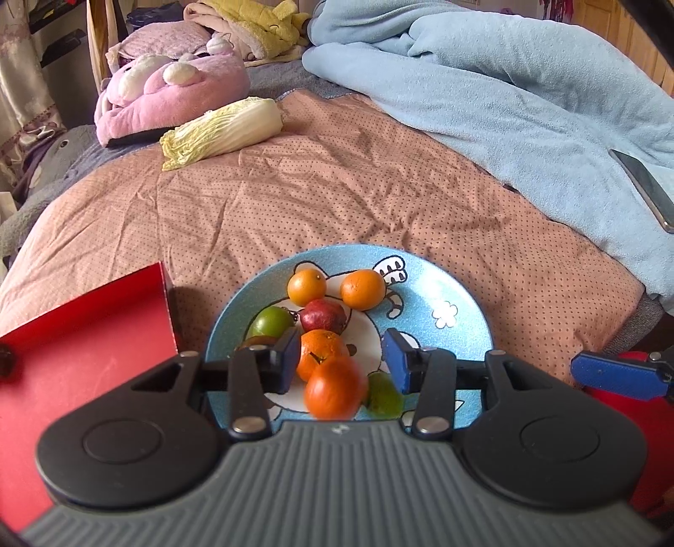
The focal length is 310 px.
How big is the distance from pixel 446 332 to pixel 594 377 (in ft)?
0.412

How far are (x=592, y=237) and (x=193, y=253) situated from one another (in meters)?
0.444

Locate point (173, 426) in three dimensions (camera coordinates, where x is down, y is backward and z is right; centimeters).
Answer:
(3.7, -5.5, -3.7)

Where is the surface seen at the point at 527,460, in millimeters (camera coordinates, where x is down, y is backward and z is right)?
(40, -44, 37)

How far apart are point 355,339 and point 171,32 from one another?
4.331 ft

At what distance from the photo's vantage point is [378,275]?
252 mm

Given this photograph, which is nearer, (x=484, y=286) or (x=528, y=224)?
(x=484, y=286)

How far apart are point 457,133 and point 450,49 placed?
20.8 cm

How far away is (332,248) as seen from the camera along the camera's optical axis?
0.916 ft

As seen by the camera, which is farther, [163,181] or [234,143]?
[234,143]

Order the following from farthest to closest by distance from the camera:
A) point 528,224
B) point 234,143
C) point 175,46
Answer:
point 175,46, point 234,143, point 528,224

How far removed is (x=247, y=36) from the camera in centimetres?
89.9

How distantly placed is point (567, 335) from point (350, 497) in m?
0.248

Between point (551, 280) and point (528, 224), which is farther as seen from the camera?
point (528, 224)

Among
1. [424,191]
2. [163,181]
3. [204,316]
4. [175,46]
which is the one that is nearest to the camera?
[204,316]

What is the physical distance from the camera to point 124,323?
238 mm

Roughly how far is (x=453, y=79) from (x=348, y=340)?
1.318 feet

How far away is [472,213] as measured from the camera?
324 millimetres

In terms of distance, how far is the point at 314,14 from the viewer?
1.013m

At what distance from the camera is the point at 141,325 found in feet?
0.782

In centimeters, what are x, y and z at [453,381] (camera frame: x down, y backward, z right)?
(3.4, -7.8, 3.1)

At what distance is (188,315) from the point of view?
25.0 centimetres

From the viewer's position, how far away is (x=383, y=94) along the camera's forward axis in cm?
47.8
